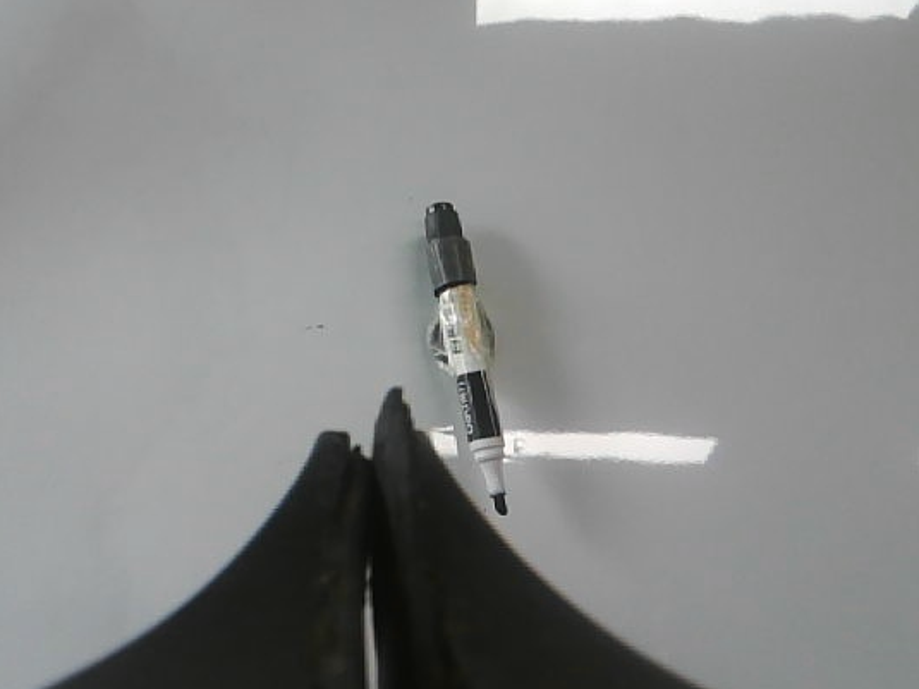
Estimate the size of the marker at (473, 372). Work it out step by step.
True size ~ 13.8 cm
Opposite edges: (437, 203), (503, 514)
Apparent size = sqrt((503 - 437)**2 + (514 - 203)**2) = 318 px
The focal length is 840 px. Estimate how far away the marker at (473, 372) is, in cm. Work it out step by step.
Distance from the camera = focal length * true size / apparent size = 840 * 13.8 / 318 = 36.5 cm
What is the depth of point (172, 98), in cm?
41.1
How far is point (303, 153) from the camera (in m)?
0.41
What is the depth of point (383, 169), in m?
0.41
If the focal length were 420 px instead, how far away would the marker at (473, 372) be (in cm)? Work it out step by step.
Distance from the camera = focal length * true size / apparent size = 420 * 13.8 / 318 = 18.2 cm
